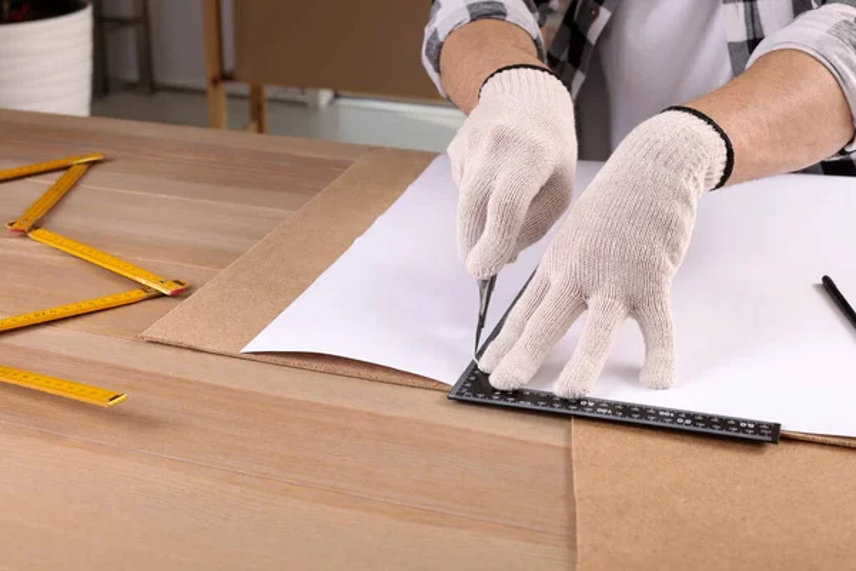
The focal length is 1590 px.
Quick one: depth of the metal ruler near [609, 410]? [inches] 39.5 in, roughly.
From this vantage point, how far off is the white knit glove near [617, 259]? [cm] 103.6 cm, roughly.
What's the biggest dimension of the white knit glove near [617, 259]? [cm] About 21.6 cm.
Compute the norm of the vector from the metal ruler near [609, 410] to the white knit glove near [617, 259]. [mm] It comes to 102 mm.
